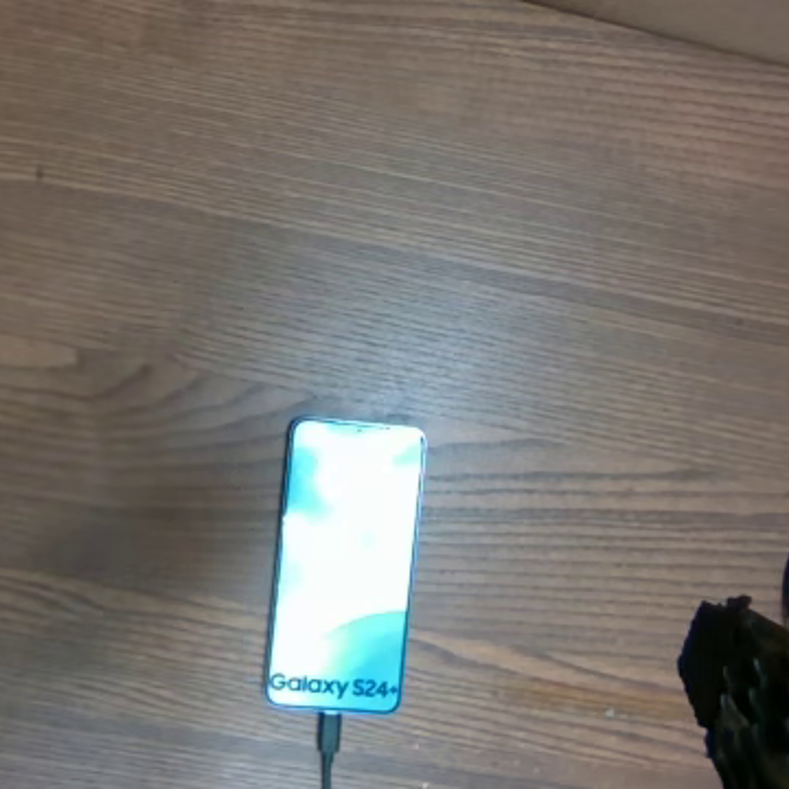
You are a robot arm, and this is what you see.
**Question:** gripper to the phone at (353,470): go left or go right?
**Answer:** Easy: right.

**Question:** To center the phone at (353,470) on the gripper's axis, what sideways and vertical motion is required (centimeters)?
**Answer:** Go 2.0 cm right and 13.7 cm down.

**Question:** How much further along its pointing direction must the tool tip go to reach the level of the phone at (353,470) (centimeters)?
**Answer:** Estimated 26.4 cm.

